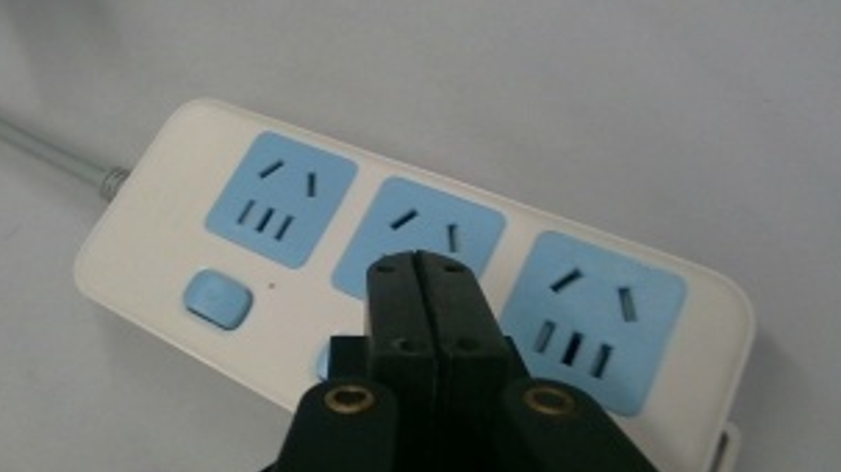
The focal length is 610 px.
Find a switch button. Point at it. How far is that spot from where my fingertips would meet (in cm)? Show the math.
Where the fingertips would meet: at (399, 290), depth ≈ 11.2 cm
Switch button: at (217, 298), depth ≈ 15.7 cm
Ahead = object depth - fingertip depth = 15.7 - 11.2 = 4.5 cm
Right of the fingertips ≈ -4.4 cm
Down from the fingertips ≈ 0.5 cm
Straight-line distance = √(ahead² + right² + down²) = √(4.5² + (-4.4)² + 0.5²) = 6.3 cm
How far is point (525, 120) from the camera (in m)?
0.190
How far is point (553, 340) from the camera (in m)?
0.134
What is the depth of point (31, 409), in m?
0.194
